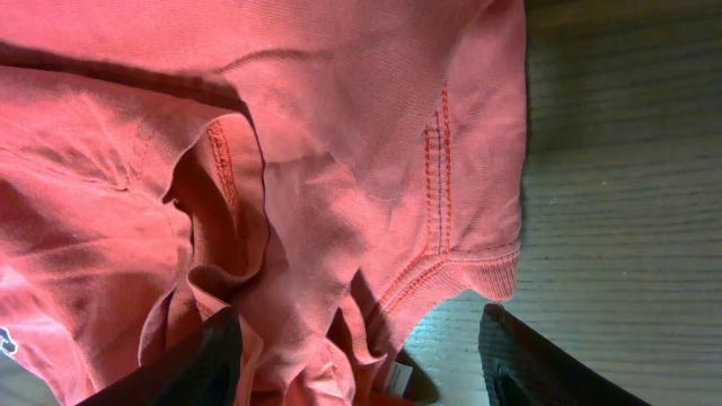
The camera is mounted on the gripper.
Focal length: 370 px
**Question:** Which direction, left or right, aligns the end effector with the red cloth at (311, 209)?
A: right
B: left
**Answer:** B

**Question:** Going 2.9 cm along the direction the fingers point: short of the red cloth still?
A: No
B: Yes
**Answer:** B

